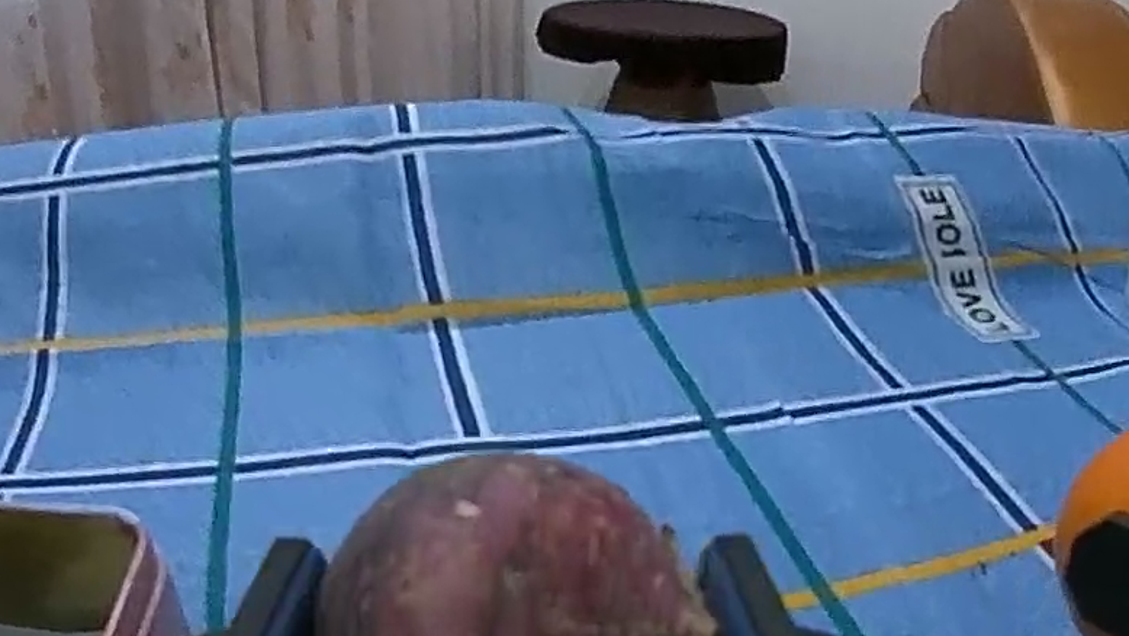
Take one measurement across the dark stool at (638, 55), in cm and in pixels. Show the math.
Real size ≈ 58.4 cm
Opposite edges: (538, 45), (785, 71)
Size in the image = √((785 - 538)² + (71 - 45)²) = 248 px
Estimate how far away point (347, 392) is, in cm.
29.9
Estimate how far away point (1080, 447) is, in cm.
26.5
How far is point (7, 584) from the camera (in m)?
0.189
